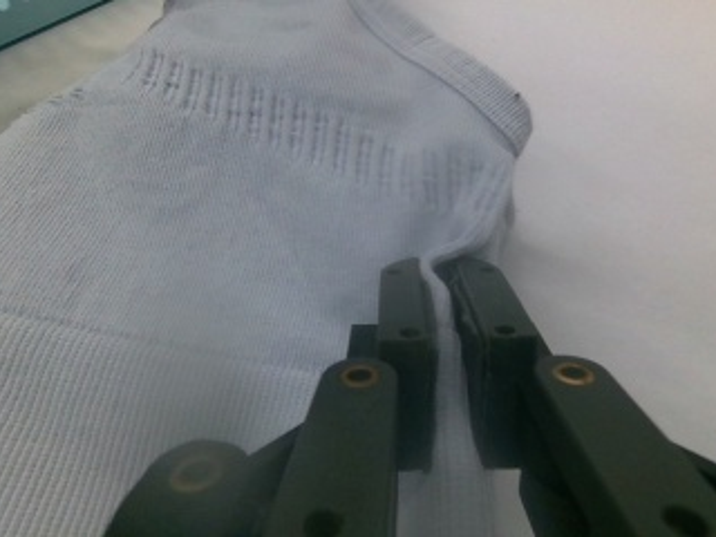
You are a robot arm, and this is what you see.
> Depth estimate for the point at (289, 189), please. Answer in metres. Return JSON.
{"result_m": 0.114}
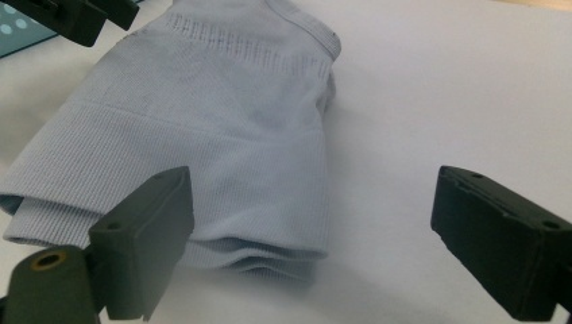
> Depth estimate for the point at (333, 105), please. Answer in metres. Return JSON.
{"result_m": 0.218}
